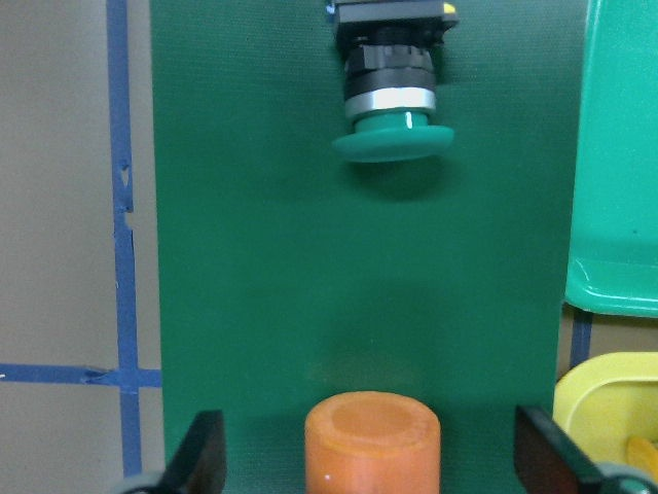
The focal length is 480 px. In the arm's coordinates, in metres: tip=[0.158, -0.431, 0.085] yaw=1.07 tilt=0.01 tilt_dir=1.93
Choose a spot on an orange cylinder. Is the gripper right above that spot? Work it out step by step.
Orange cylinder: pixel (373, 442)
Going straight down, the gripper lands at: (367, 422)
Offset right in the image ~ 0.000 m
Offset up in the image ~ 0.002 m
Image right, in the arm's axes = (cos(yaw), sin(yaw)) = (cos(1.07), sin(1.07)) = (0.480, 0.877)
Image up, in the arm's axes = (-sin(yaw), cos(yaw)) = (-0.877, 0.480)
Move = offset right * image right + offset up * image up = 0.000 * (0.480, 0.877) + 0.002 * (-0.877, 0.480) = (-0.002, 0.001) m
New position = tip + move = (0.158, -0.431) + (-0.002, 0.001) = (0.156, -0.430) m
Distance to move = sqrt((-0.002)**2 + 0.001**2) = 0.002 m
Lined up (within 0.02 m)? 0.002 < 0.02, so yes
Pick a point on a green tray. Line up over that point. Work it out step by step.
Green tray: pixel (613, 257)
Going straight down, the gripper lands at: (367, 422)
Offset right in the image ~ 0.132 m
Offset up in the image ~ 0.045 m
Image right, in the arm's axes = (cos(yaw), sin(yaw)) = (cos(1.07), sin(1.07)) = (0.480, 0.877)
Image up, in the arm's axes = (-sin(yaw), cos(yaw)) = (-0.877, 0.480)
Move = offset right * image right + offset up * image up = 0.132 * (0.480, 0.877) + 0.045 * (-0.877, 0.480) = (0.024, 0.137) m
New position = tip + move = (0.158, -0.431) + (0.024, 0.137) = (0.182, -0.294) m
Distance to move = sqrt(0.024**2 + 0.137**2) = 0.139 m
Lined up before moving (within 0.02 m)? 0.139 >= 0.02, so no
